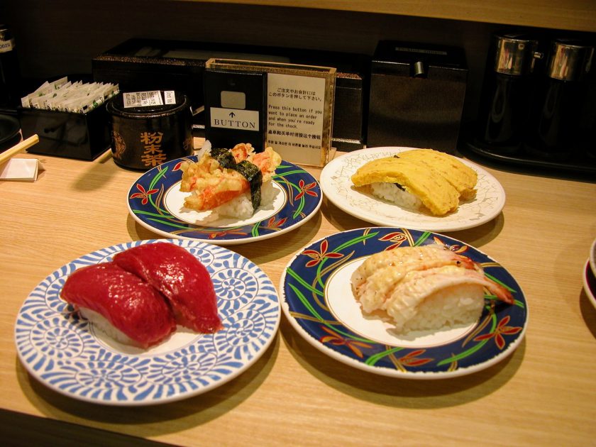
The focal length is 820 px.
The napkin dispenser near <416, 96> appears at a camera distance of 73.5 centimeters.
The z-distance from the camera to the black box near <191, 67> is 77.0 centimeters.
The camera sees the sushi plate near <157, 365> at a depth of 50.1 centimeters.
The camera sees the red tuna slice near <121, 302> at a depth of 51.1 centimeters.
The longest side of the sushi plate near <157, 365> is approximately 16.4 centimeters.
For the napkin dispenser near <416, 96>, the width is 9.3 centimeters.
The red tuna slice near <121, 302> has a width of 3.9 centimeters.
